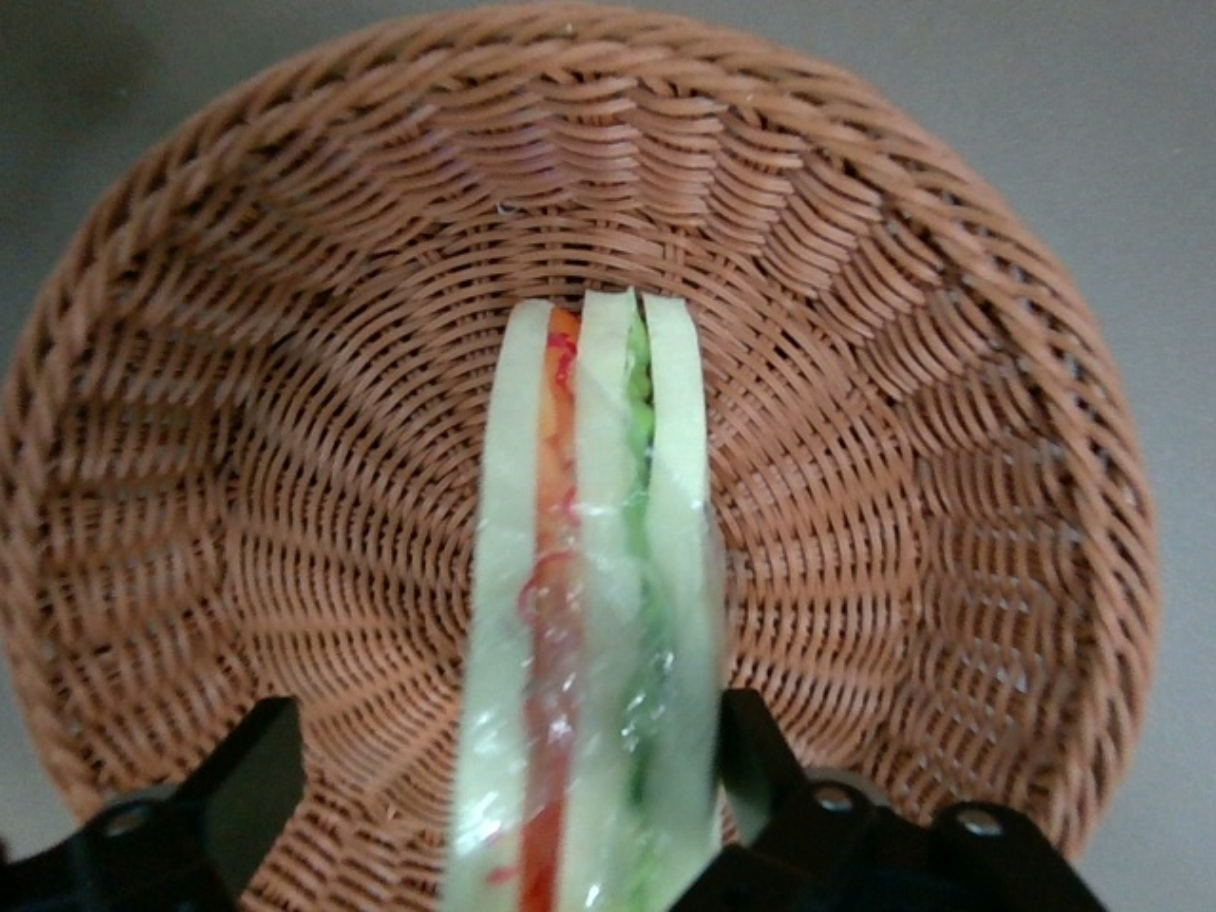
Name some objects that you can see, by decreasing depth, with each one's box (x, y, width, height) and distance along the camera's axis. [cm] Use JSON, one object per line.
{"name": "brown wicker basket", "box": [0, 6, 1159, 904], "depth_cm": 21.6}
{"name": "wrapped sandwich", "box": [443, 291, 279, 621], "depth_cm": 13.4}

